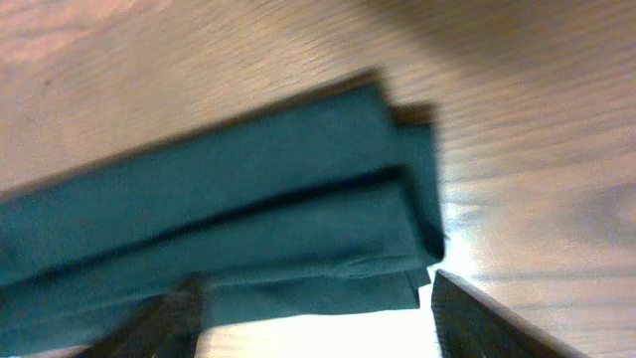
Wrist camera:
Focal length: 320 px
**Question:** How far must the jaws travel forward to reach the level of the fabric at [283, 205]? [meters]
**Answer:** 0.117 m

**Question:** What side-to-side motion aligns the claw with the fabric at [283, 205]? [meters]
**Answer:** left 0.022 m

